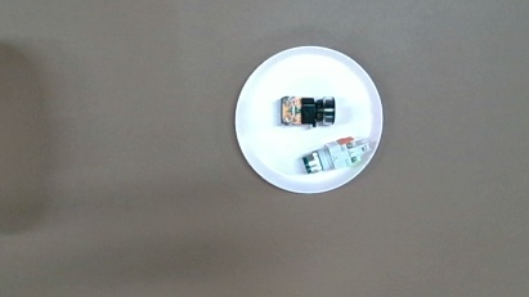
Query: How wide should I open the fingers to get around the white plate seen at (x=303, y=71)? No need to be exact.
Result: 19 centimetres.
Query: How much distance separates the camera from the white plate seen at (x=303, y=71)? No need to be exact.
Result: 63 centimetres.
